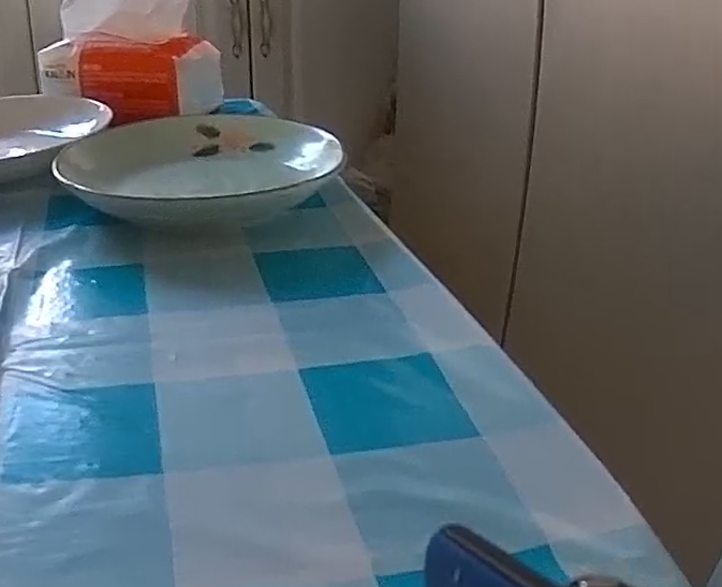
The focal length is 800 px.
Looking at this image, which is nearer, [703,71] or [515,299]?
[703,71]

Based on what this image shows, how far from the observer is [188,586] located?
7.93 inches

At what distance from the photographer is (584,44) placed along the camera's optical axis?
28.36 inches

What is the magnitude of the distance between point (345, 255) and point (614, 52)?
0.43 meters

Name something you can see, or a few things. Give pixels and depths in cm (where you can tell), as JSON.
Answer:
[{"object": "pale green flowered plate", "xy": [200, 171], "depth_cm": 47.8}, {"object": "orange tissue pack", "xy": [135, 58], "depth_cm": 56.4}, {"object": "tall fridge", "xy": [654, 21], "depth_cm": 62.3}, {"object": "blue checked table", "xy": [174, 408], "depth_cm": 27.3}, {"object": "white plate", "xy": [12, 138]}]

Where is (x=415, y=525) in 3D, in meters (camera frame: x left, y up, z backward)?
(-0.018, -0.067, -0.229)

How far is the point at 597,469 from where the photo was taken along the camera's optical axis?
0.26 meters

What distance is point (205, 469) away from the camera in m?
0.24

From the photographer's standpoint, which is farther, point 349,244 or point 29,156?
point 29,156

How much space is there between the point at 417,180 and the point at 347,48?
1.490ft

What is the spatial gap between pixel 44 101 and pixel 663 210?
515 millimetres

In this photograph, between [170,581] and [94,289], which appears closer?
[170,581]

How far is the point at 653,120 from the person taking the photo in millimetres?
650

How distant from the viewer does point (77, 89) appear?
0.58 metres

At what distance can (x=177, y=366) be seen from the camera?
296mm

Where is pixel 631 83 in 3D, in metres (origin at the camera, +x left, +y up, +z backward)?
(-0.246, 0.184, -0.669)

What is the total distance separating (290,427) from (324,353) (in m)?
0.05

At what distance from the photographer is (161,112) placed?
0.58 meters
